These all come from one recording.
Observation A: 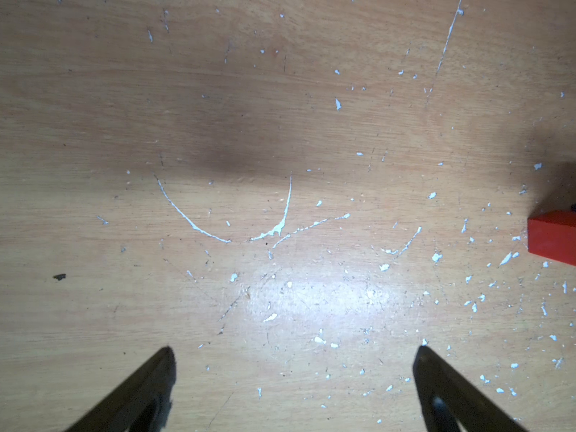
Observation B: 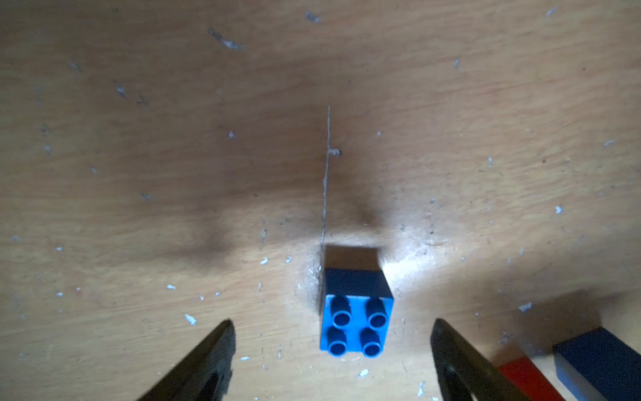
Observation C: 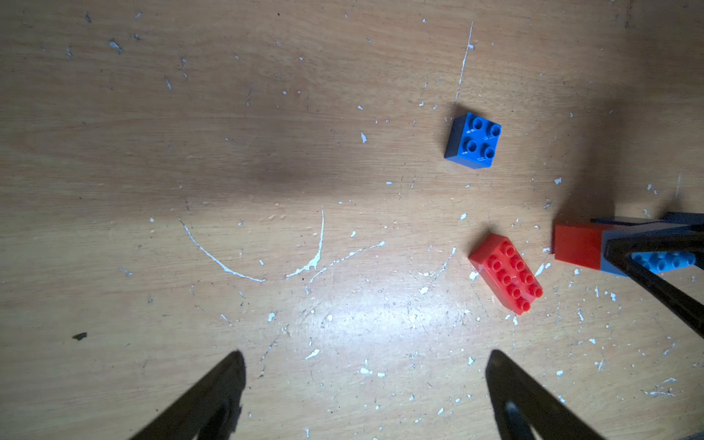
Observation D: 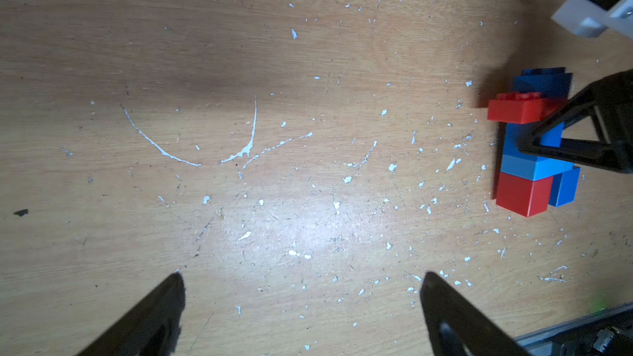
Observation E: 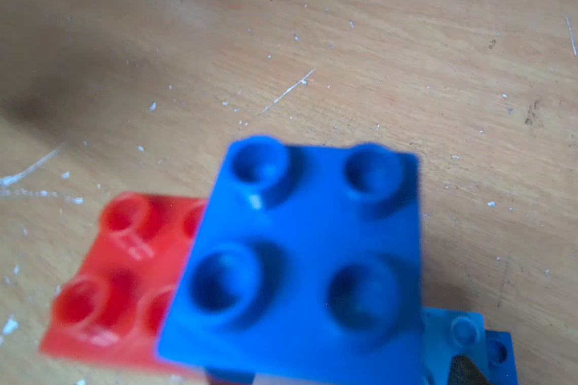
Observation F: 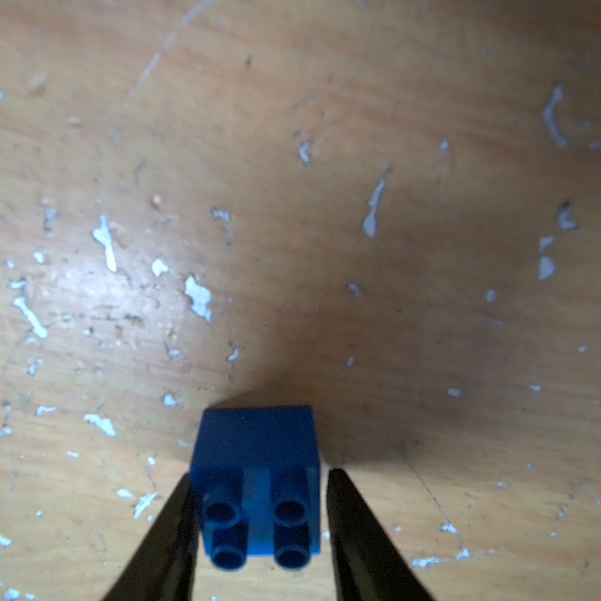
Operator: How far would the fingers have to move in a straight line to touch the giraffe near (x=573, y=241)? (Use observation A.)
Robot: approx. 0.265 m
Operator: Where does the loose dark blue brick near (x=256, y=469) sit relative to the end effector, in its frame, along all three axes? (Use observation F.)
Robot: right 0.000 m, up 0.019 m and back 0.008 m
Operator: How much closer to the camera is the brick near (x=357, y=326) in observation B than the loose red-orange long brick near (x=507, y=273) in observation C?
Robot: 0.108 m
